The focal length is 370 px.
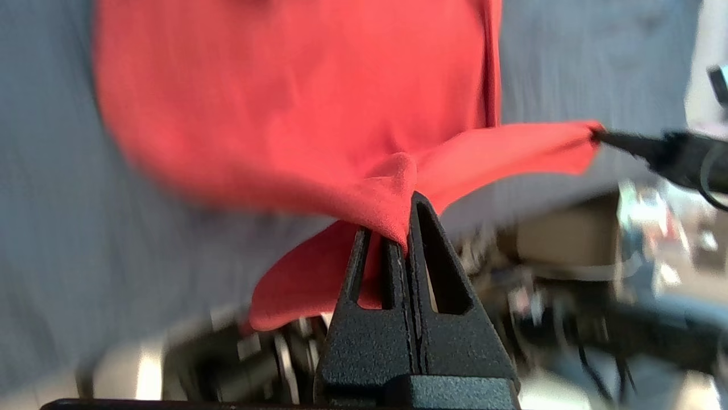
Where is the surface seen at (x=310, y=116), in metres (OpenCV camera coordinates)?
(-0.039, -0.067, 0.267)

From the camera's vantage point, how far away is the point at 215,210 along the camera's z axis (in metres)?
0.240

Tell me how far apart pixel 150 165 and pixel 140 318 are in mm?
93

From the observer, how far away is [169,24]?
0.677ft

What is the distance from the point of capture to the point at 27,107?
17.4 centimetres

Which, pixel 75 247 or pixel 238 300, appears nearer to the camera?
pixel 75 247

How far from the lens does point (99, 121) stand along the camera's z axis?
0.194 metres

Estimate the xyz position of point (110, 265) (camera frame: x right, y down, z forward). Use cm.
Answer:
(-14.2, 3.1, 20.6)

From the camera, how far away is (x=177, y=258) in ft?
0.752

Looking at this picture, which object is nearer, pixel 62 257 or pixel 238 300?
pixel 62 257

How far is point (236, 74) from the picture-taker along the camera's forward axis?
9.12 inches

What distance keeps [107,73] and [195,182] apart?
7.1 cm

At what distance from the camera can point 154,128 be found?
21.0 cm

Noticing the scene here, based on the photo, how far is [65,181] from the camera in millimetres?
187

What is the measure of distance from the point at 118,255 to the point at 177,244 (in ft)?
0.103

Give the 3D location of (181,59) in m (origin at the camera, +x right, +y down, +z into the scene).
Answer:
(-0.106, -0.087, 0.213)

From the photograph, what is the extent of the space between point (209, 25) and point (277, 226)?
5.41 inches

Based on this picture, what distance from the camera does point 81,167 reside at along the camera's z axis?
191 mm

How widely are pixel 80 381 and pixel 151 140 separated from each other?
14.4 centimetres

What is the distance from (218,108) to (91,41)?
68 mm
